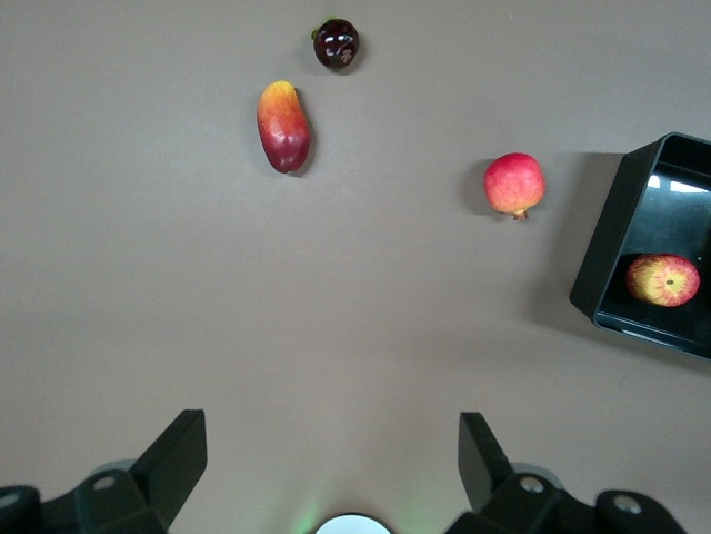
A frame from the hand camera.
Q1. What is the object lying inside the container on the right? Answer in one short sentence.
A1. It is an apple.

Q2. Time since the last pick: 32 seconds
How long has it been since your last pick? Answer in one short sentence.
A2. It has been 32 seconds since my last pick.

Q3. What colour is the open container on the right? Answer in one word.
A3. Black

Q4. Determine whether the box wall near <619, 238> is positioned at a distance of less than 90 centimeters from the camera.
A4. yes

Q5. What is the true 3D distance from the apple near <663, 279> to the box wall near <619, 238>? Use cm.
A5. 9.1 centimeters

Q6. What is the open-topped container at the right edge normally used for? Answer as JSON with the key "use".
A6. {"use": "holding or storing items"}

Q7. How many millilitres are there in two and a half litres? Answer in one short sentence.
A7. There are 2,500 millilitres in two and a half litres.

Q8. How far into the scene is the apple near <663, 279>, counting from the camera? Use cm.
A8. 54.4 centimeters

